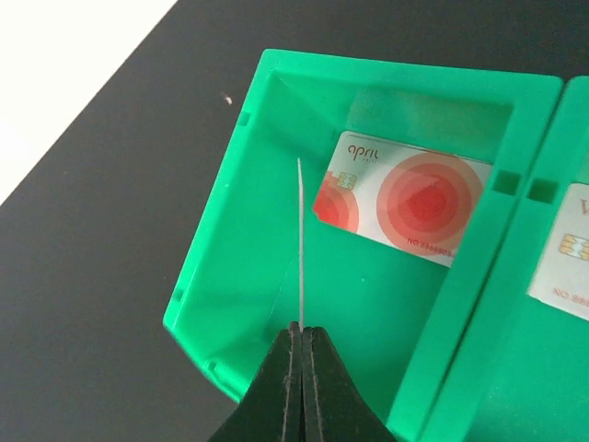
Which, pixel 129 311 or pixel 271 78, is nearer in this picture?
pixel 271 78

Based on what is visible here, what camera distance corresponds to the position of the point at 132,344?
30.0 cm

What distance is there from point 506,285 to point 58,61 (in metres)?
0.43

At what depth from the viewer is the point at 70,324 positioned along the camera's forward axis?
351mm

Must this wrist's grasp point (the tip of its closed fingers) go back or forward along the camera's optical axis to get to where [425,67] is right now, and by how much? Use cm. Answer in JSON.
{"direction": "forward", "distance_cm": 3.6}

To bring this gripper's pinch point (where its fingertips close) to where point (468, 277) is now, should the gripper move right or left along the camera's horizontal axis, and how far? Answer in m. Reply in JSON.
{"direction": "right", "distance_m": 0.052}

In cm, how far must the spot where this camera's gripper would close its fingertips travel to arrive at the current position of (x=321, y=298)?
12.3

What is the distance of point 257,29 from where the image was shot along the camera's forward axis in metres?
0.29

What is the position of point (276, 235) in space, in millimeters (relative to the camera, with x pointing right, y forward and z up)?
(-8, 208, -8)

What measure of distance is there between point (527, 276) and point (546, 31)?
0.15 meters

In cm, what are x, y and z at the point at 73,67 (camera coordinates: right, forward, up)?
(-22.5, 36.8, 16.0)

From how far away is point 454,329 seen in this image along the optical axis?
109 millimetres

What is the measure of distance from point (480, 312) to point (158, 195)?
27.3 cm

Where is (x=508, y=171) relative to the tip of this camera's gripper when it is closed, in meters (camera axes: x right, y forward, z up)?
(0.064, 0.015, 0.049)

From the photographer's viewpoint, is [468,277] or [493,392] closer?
[468,277]

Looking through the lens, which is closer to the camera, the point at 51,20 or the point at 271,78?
the point at 271,78

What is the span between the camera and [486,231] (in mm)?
110

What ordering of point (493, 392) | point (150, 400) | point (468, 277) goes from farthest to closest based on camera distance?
1. point (150, 400)
2. point (493, 392)
3. point (468, 277)

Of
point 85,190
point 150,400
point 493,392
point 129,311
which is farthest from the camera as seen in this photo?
point 85,190

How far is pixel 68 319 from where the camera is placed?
13.98 inches

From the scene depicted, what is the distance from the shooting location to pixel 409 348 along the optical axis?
18.6cm

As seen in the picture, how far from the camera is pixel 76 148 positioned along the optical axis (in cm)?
40.2

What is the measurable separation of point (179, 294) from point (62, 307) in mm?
267

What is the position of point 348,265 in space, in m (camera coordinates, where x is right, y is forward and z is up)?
(0.034, 0.212, -0.025)

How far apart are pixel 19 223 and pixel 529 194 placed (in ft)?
1.74

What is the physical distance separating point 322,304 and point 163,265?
148 millimetres

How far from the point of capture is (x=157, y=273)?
29.8 cm
